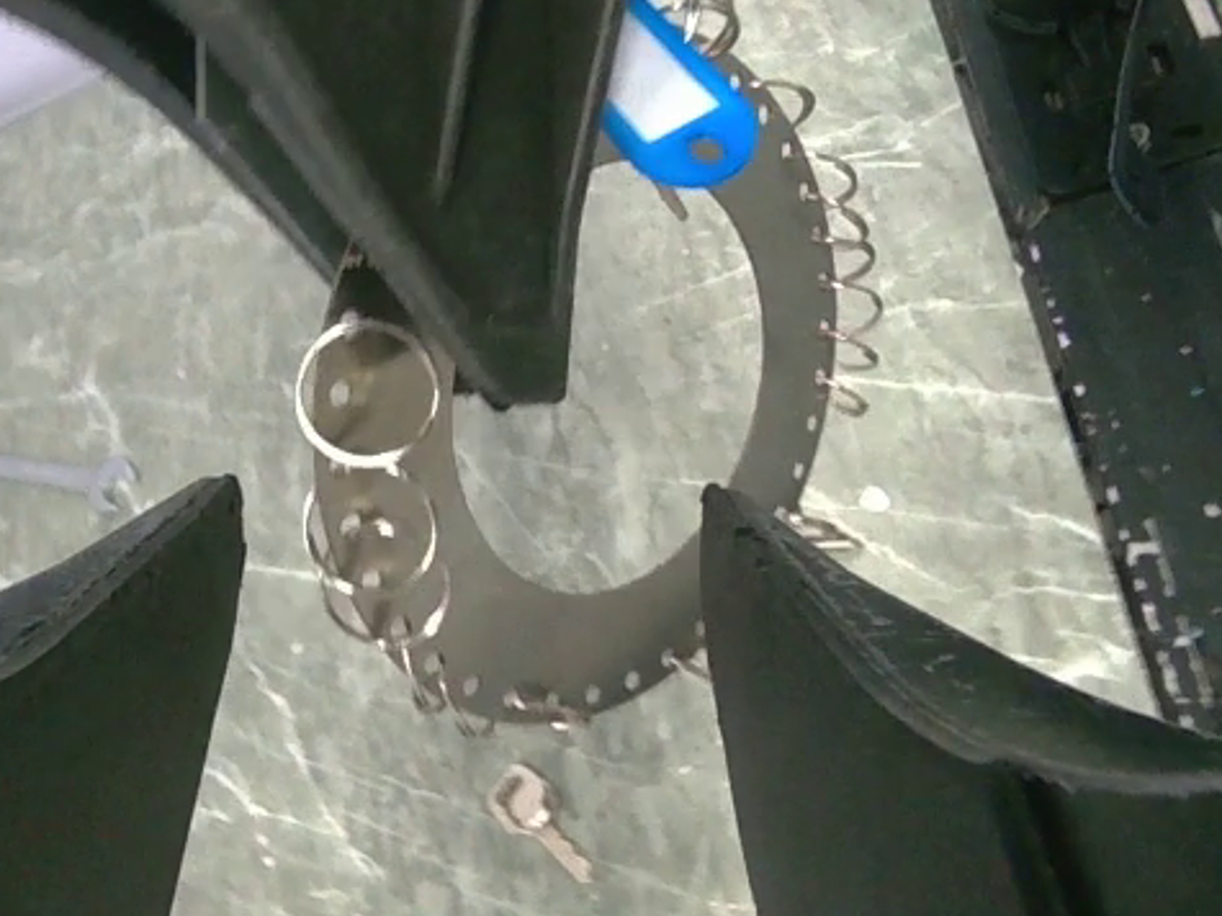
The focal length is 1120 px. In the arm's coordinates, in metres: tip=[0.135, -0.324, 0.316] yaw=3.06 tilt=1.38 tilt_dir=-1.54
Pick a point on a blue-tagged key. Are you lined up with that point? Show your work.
Blue-tagged key: pixel (680, 114)
Where the gripper would land if it went straight down: (924, 766)
Error right in the image ≈ 0.029 m (measured parallel to the ground, though from here the point appears left of the landing spot)
Error up in the image ≈ 0.064 m
Image right, in the arm's axes = (cos(yaw), sin(yaw)) = (cos(3.06), sin(3.06)) = (-0.997, 0.082)
Image up, in the arm's axes = (-sin(yaw), cos(yaw)) = (-0.082, -0.997)
Move = error right * image right + error up * image up = 0.029 * (-0.997, 0.082) + 0.064 * (-0.082, -0.997) = (-0.034, -0.061) m
Goal = tip + move = (0.135, -0.324) + (-0.034, -0.061) = (0.101, -0.385) m
Distance to move = sqrt((-0.034)^2 + (-0.061)^2) = 0.070 m
Lined up (within 0.02 m)? 0.070 >= 0.02, so no
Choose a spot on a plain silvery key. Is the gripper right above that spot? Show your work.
Plain silvery key: pixel (520, 801)
Where the gripper would land if it went straight down: (924, 766)
Error right in the image ≈ -0.157 m
Error up in the image ≈ -0.005 m
Image right, in the arm's axes = (cos(yaw), sin(yaw)) = (cos(3.06), sin(3.06)) = (-0.997, 0.082)
Image up, in the arm's axes = (-sin(yaw), cos(yaw)) = (-0.082, -0.997)
Move = error right * image right + error up * image up = -0.157 * (-0.997, 0.082) + (-0.005) * (-0.082, -0.997) = (0.157, -0.008) m
Goal = tip + move = (0.135, -0.324) + (0.157, -0.008) = (0.292, -0.332) m
Distance to move = sqrt(0.157^2 + (-0.008)^2) = 0.157 m
Lined up (within 0.02 m)? 0.157 >= 0.02, so no
